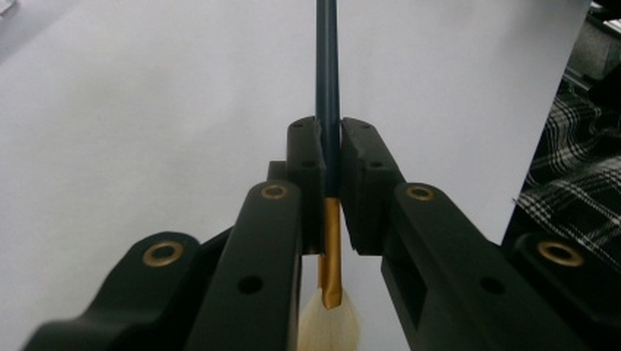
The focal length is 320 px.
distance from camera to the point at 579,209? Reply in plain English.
247 mm, roughly.

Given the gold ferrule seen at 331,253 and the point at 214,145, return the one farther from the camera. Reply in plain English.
The point at 214,145 is further.

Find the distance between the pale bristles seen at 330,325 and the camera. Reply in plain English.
Roughly 102 mm.

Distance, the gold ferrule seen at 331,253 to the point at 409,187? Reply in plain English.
33 mm or so.

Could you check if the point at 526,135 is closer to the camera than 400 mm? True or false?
true

